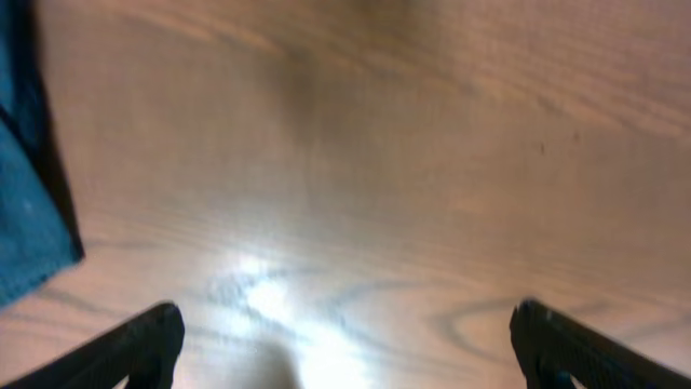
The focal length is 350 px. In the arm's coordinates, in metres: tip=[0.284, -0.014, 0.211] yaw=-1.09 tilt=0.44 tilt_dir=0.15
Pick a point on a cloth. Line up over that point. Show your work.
Cloth: at (39, 250)
Where the gripper would land: (310, 221)
Gap right in the image ≈ -0.217 m
Gap up in the image ≈ -0.021 m
Image right, in the arm's axes = (cos(yaw), sin(yaw)) = (cos(-1.09), sin(-1.09)) = (0.462, -0.887)
Image up, in the arm's axes = (-sin(yaw), cos(yaw)) = (0.887, 0.462)
Move = gap right × image right + gap up × image up = -0.217 × (0.462, -0.887) + (-0.021) × (0.887, 0.462) = (-0.119, 0.183) m
Goal = tip + move = (0.284, -0.014) + (-0.119, 0.183) = (0.165, 0.169) m
Distance to move = √((-0.119)² + 0.183²) = 0.218 m
Already lined up (within 0.02 m)? 0.218 ≥ 0.02, so no
